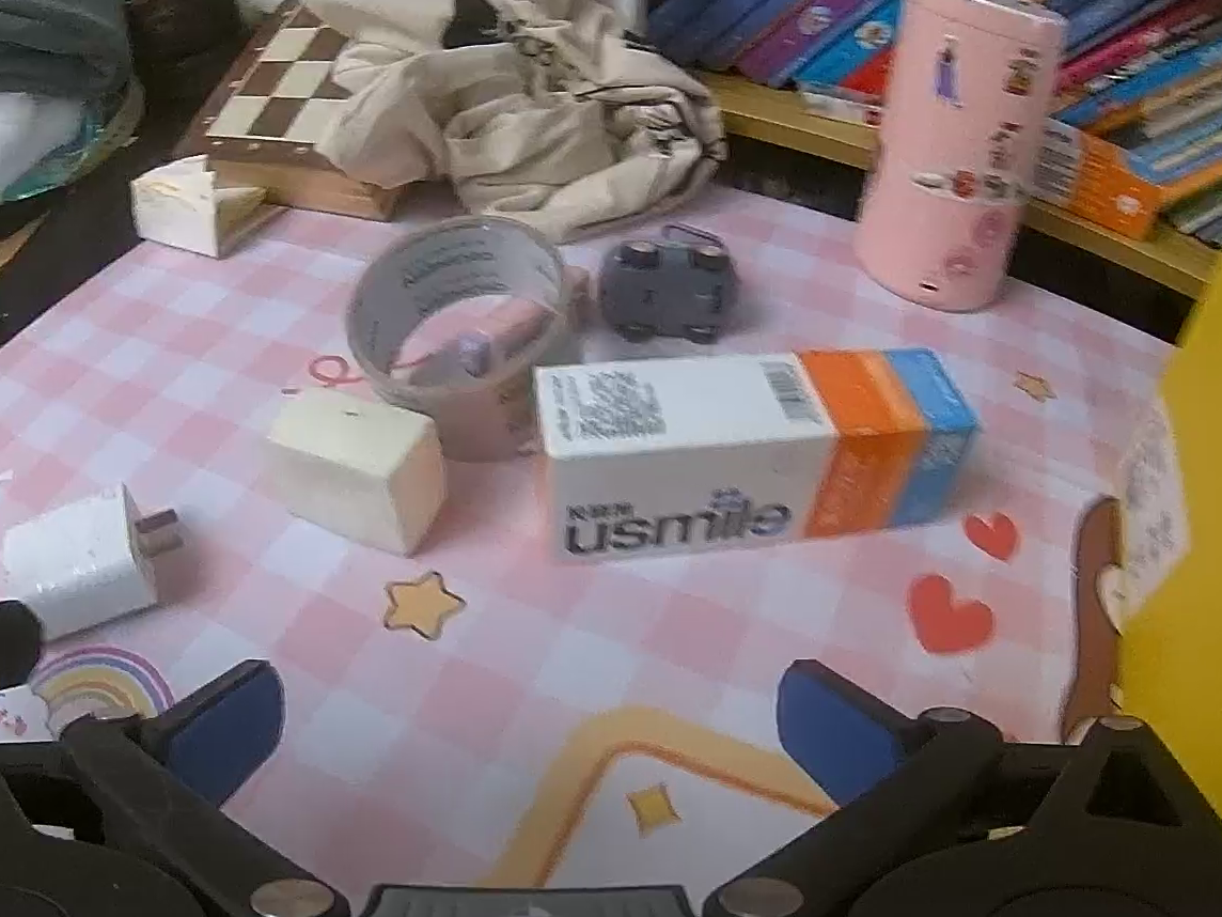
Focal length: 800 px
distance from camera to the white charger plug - 9 inches
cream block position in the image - 359,470
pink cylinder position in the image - 959,142
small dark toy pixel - 666,289
